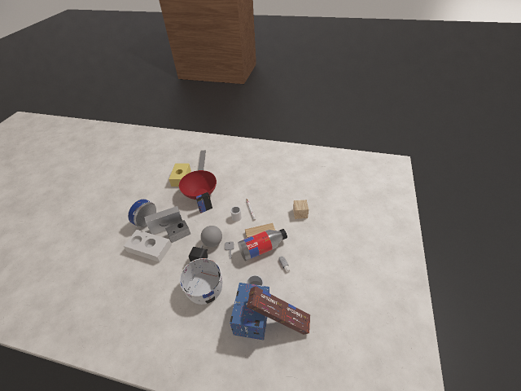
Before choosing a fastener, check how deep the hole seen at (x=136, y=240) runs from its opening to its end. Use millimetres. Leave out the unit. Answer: 11
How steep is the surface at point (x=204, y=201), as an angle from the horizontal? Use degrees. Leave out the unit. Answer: 89
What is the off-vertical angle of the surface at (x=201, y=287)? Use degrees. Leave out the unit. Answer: 90
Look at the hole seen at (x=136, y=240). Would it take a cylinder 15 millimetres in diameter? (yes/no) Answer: Yes.
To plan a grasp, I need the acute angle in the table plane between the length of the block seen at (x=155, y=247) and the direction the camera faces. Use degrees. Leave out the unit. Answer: 68
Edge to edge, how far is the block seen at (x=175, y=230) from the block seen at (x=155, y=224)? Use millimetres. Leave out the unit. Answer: 13
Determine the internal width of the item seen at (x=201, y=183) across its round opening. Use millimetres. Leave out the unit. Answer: 123
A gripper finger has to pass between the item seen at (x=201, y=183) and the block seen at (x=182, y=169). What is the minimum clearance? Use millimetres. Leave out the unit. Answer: 11
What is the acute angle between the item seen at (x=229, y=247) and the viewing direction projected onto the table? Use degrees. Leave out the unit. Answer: 6
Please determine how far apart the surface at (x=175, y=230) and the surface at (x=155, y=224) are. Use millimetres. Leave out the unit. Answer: 64
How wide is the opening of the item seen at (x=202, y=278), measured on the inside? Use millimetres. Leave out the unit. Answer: 101
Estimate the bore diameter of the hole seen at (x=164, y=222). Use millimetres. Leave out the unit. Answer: 31
